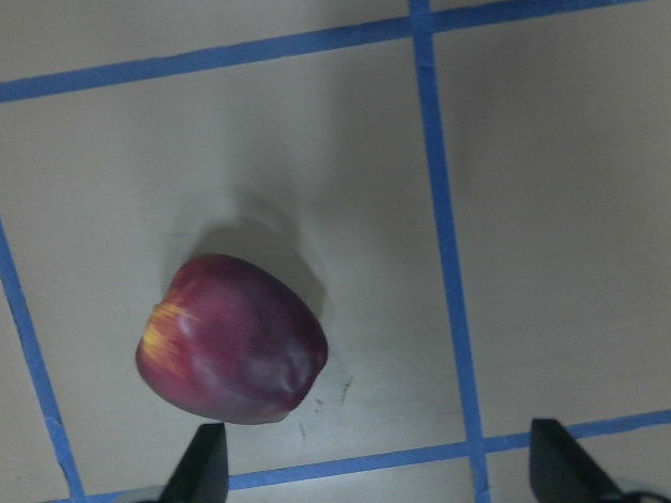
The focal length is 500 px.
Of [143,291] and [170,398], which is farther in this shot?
[143,291]

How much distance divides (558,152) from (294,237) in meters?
0.144

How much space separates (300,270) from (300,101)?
8.7 cm

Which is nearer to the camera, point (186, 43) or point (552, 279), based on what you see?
point (186, 43)

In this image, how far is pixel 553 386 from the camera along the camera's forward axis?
284 millimetres

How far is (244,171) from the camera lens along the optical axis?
0.837ft

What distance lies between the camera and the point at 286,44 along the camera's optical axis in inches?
9.54

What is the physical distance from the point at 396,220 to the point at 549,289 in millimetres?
94

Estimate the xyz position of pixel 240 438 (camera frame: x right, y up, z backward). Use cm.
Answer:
(-5.5, -10.8, -28.6)

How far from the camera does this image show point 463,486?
0.971 ft

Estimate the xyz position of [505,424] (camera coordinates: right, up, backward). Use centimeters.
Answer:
(9.9, -10.1, -28.8)

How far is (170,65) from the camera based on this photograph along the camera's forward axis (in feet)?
0.798

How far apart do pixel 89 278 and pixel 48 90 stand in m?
0.097

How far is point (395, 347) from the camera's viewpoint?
27.7cm

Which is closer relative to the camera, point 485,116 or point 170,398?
point 170,398

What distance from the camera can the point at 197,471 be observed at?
0.392 ft

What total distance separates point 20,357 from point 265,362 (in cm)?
14.9

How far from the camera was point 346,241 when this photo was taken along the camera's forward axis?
26.4 centimetres

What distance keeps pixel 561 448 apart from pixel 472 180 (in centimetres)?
16.1

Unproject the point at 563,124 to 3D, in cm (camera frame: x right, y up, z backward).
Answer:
(11.7, 6.5, -25.5)

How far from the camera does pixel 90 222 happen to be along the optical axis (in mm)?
258
